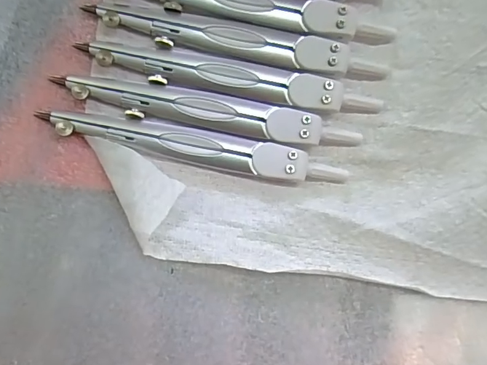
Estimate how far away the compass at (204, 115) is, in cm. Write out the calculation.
Opposite edges: (48, 77), (362, 140)
Real size ≈ 13.4 cm
Size in pixels = sqrt((362 - 48)^2 + (140 - 77)^2) = 320 px
Focal length ≈ 440 px
Depth = focal length * real size / size in pixels = 440 * 13.4 / 320 = 18.4 cm
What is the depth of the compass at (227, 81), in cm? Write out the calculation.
Opposite edges: (72, 44), (384, 105)
Real size ≈ 13.4 cm
Size in pixels = sqrt((384 - 72)^2 + (105 - 44)^2) = 318 px
Depth = focal length * real size / size in pixels = 440 * 13.4 / 318 = 18.5 cm
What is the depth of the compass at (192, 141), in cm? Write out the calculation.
Opposite edges: (35, 115), (349, 175)
Real size ≈ 13.4 cm
Size in pixels = sqrt((349 - 35)^2 + (175 - 115)^2) = 320 px
Depth = focal length * real size / size in pixels = 440 * 13.4 / 320 = 18.4 cm
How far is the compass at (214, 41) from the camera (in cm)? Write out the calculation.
Opposite edges: (97, 15), (385, 68)
Real size ≈ 12.4 cm
Size in pixels = sqrt((385 - 97)^2 + (68 - 15)^2) = 293 px
Depth = focal length * real size / size in pixels = 440 * 12.4 / 293 = 18.6 cm
